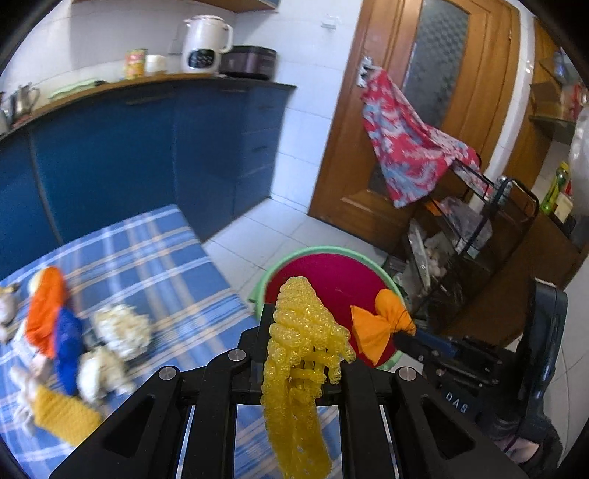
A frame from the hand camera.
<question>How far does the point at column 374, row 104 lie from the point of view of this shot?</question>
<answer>About 84.5 centimeters</answer>
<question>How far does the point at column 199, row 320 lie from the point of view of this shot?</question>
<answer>About 24.4 centimeters</answer>
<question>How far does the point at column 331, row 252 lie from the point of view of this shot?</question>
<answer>About 41.3 centimeters</answer>
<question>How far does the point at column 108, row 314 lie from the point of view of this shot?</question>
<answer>About 17.0 centimeters</answer>
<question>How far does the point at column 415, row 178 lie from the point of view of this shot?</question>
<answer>About 76.1 centimeters</answer>
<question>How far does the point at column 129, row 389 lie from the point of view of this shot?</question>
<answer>About 15.1 centimeters</answer>
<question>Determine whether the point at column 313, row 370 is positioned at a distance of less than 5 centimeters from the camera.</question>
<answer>Nope</answer>
